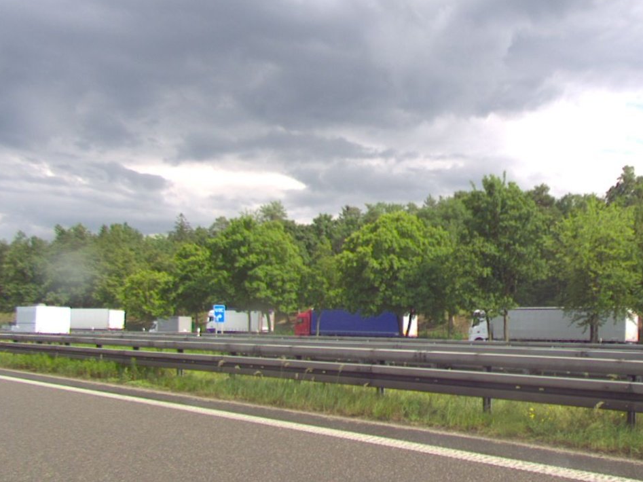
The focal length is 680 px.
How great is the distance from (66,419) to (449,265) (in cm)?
3765

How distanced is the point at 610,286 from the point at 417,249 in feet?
53.4

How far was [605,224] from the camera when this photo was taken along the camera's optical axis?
38.3 m

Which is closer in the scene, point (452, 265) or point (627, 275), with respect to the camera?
point (627, 275)

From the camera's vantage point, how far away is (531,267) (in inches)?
1865

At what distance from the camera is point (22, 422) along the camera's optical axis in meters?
10.1

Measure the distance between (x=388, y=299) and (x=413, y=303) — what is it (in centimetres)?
185

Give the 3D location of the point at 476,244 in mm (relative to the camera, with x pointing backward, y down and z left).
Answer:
(-44312, 151, -10331)

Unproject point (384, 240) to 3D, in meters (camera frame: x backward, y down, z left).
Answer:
(-49.07, -0.03, -4.60)

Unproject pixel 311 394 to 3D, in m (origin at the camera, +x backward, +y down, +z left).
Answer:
(-10.36, 2.27, 0.14)

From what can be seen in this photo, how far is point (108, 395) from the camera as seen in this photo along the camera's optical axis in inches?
524

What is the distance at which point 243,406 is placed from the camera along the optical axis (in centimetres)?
1101

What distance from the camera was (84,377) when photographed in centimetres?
1645

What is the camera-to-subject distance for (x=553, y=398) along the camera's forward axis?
23.6 ft

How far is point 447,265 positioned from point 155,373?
3881 centimetres

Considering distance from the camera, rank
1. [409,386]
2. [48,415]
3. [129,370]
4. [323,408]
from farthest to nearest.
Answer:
[129,370] > [48,415] > [323,408] > [409,386]

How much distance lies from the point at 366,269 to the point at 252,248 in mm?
16171

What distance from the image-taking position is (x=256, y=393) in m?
11.2

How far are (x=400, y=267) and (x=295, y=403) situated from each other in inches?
1552

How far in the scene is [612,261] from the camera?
142 feet

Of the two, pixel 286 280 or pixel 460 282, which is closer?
pixel 460 282

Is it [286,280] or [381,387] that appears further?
[286,280]

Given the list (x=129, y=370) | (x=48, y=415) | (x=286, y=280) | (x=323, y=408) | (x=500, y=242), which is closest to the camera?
(x=323, y=408)
